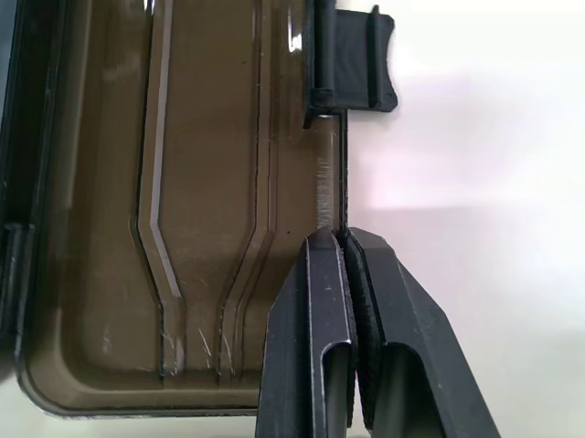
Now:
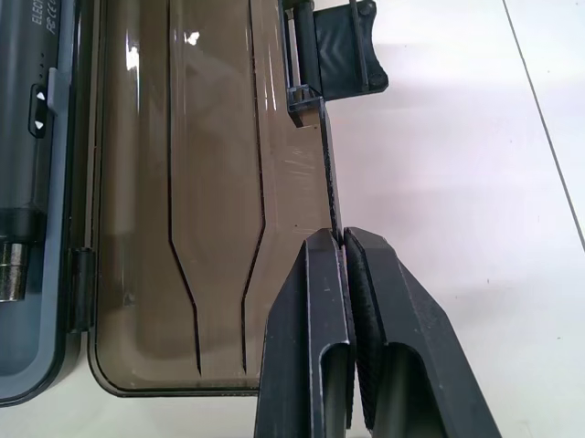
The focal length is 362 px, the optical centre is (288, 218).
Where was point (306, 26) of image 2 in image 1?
moved
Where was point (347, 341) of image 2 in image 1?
on the gripper
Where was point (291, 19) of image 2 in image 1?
moved
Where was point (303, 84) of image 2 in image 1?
moved
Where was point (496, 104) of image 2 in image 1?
out of view
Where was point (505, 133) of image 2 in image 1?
out of view
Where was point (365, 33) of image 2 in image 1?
moved
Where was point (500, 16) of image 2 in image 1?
out of view
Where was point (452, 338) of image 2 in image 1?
on the gripper
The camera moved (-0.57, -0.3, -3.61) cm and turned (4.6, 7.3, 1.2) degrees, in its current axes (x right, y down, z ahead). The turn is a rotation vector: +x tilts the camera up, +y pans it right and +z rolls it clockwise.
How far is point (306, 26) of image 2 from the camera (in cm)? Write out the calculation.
In image 1: it moved, so can't triangulate
Estimated depth ≈ 11.6 cm
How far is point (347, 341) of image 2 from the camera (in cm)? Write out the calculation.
In image 1: it moves with the camera, so can't triangulate
Estimated depth ≈ 6.0 cm
